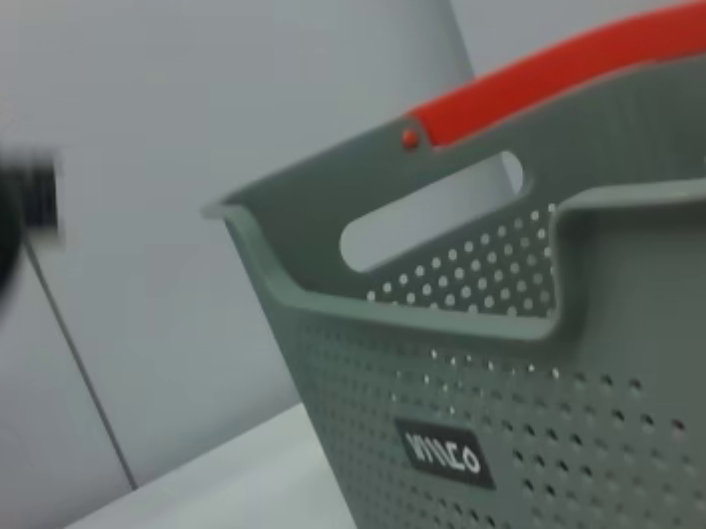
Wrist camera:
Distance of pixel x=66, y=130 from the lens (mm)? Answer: 797
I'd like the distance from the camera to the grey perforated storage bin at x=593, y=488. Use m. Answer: 0.343
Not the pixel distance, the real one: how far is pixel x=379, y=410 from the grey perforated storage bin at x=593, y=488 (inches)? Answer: 4.6
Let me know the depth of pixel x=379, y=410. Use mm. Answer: 444
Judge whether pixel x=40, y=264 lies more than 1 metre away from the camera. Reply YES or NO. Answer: NO
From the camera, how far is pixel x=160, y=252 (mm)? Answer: 832
